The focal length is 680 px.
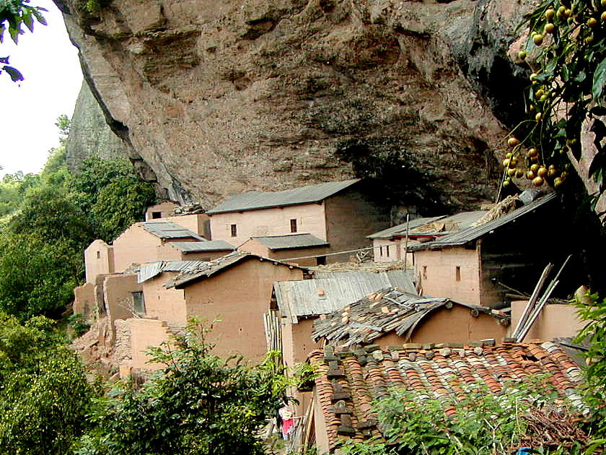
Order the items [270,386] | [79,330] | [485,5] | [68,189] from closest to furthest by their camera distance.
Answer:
1. [270,386]
2. [485,5]
3. [79,330]
4. [68,189]

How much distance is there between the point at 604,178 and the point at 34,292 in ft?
86.5

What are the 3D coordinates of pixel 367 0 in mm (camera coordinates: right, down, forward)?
(1567, -5508, 16552)

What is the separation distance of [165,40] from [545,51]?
1972cm

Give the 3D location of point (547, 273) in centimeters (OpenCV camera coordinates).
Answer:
(410, 77, 1148)

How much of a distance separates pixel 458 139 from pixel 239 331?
7854mm

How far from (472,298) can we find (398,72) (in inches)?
309

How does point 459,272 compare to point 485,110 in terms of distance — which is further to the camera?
point 485,110

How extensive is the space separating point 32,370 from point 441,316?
10053 millimetres

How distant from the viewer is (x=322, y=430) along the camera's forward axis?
717cm

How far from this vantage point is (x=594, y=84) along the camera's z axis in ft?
13.6

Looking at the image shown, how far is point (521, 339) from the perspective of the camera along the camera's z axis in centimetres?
996

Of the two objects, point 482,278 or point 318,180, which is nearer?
point 482,278

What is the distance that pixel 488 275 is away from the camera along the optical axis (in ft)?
40.1

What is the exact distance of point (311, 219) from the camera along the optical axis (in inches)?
938

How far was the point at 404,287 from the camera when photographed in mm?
14786

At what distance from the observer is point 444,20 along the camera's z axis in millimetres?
14569

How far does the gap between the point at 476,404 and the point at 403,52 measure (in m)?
13.4

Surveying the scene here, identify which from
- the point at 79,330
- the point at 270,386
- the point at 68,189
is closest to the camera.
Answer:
the point at 270,386

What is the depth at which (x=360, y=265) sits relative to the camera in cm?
1993

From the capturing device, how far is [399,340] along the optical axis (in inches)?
377

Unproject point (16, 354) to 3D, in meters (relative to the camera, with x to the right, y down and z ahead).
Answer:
(-6.89, 3.05, 16.32)

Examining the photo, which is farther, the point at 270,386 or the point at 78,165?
the point at 78,165
